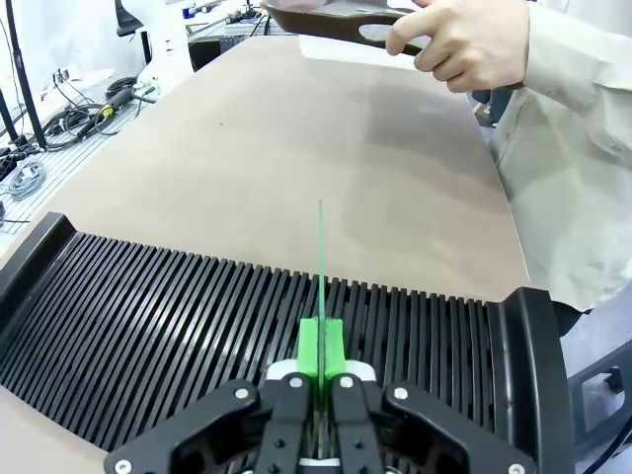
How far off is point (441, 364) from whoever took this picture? The camera is separated from point (441, 364) by 22.9 cm.
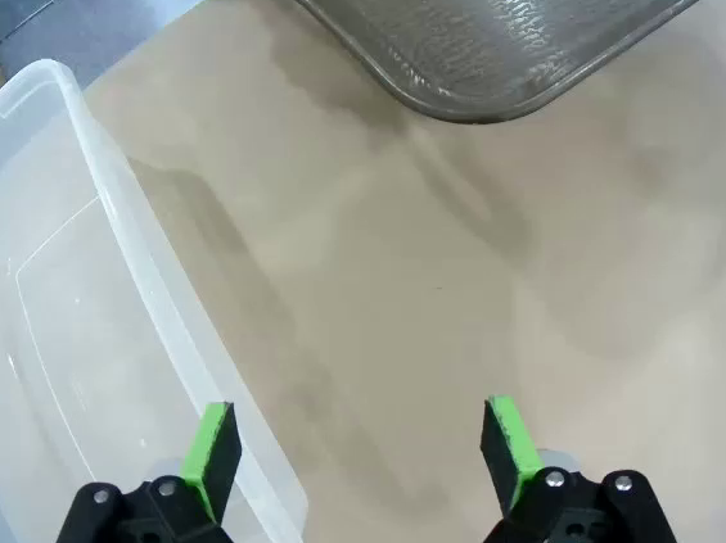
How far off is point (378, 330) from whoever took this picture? The camera is separated from point (378, 330) by 25.9 cm.
